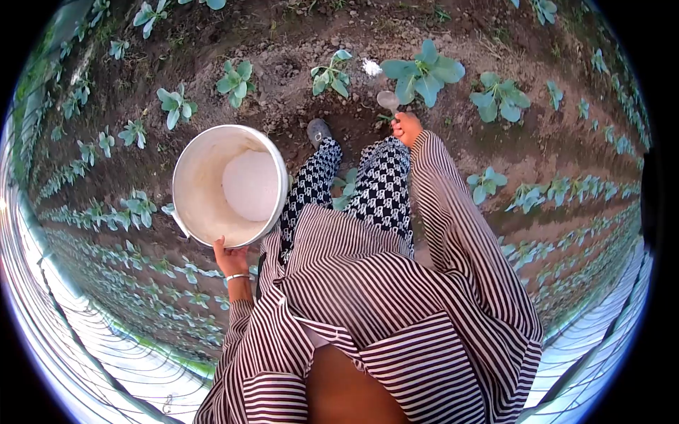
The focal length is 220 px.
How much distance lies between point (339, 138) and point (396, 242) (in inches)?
31.32

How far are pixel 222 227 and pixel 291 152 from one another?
0.647 meters

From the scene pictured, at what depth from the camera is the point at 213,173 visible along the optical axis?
0.638 metres

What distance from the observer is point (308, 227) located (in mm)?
468

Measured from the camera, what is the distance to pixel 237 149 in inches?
25.41

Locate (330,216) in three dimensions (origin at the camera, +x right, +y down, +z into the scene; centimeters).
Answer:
(0.7, 3.4, 49.9)

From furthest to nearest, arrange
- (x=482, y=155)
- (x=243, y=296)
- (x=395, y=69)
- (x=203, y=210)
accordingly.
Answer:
(x=482, y=155) → (x=395, y=69) → (x=203, y=210) → (x=243, y=296)

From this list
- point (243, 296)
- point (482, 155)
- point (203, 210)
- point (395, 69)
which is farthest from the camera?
point (482, 155)

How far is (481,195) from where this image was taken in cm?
107.5

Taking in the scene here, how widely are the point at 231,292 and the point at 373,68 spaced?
2.965 ft

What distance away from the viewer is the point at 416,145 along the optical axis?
1.460 ft

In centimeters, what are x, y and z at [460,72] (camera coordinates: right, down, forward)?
(53.1, -51.6, 63.0)

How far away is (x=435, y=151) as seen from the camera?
40.6 centimetres

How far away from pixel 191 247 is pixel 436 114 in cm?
198.5

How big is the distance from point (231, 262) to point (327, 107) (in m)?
0.832

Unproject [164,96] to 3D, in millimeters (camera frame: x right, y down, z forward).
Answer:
(-824, -534, 771)

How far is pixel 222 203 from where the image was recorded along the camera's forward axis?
28.87 inches

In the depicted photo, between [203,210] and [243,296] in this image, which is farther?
[203,210]

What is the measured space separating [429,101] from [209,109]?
1062 mm

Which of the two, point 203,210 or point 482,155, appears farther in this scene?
point 482,155

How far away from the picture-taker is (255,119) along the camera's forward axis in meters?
1.021

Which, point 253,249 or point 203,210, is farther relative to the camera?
point 253,249

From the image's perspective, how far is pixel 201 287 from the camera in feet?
5.883
